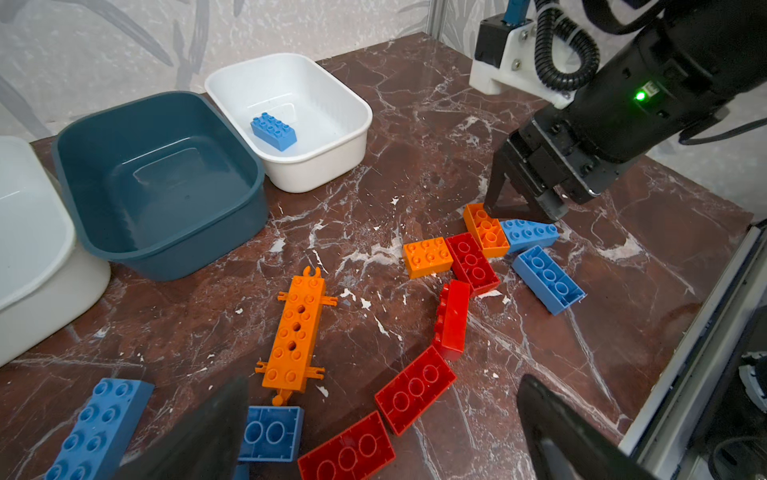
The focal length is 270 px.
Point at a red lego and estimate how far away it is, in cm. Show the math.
Location: (422, 382)
Edges: (385, 417), (446, 363)
Size in the image = √((446 - 385)² + (417 - 363)²) = 81 px
True size ≈ 6.4 cm
Distance from the camera = focal length · true size / size in the image = 270 · 6.4 / 81 = 21.3 cm
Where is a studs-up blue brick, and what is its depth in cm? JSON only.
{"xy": [94, 445], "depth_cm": 19.4}
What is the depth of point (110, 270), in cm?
28.1
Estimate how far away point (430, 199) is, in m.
0.368
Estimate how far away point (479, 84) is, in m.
0.231
